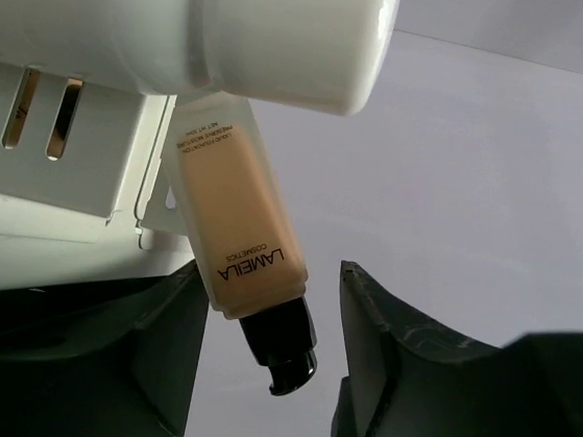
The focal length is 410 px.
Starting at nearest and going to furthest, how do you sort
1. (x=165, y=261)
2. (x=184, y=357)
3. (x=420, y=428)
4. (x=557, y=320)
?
(x=420, y=428) < (x=184, y=357) < (x=165, y=261) < (x=557, y=320)

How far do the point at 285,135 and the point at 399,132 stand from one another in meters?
0.142

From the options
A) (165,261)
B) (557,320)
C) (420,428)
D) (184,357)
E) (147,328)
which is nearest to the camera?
(420,428)

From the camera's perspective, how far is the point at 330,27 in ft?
0.225

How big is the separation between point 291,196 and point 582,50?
0.364m

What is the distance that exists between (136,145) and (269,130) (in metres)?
0.418

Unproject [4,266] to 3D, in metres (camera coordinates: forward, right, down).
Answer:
(0.069, -0.049, 0.008)

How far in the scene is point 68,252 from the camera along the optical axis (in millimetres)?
87

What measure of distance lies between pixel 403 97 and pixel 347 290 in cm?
43.4

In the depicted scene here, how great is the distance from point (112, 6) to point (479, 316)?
53.1 centimetres

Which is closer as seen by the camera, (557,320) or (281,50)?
(281,50)

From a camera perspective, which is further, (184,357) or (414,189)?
(414,189)

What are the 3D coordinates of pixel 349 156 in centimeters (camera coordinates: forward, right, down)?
(51.0, 7.2, -7.6)

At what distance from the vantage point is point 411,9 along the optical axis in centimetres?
45.7

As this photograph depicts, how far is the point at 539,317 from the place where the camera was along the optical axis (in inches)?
19.61

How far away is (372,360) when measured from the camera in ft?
0.293

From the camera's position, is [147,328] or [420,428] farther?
[147,328]

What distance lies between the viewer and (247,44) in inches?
2.87

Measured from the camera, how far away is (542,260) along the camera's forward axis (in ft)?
1.635

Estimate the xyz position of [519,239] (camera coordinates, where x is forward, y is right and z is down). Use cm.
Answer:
(50.0, 28.0, 2.6)

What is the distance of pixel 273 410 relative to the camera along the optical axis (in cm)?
51.9

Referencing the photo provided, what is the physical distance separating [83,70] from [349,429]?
289 mm

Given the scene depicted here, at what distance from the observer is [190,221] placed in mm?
127
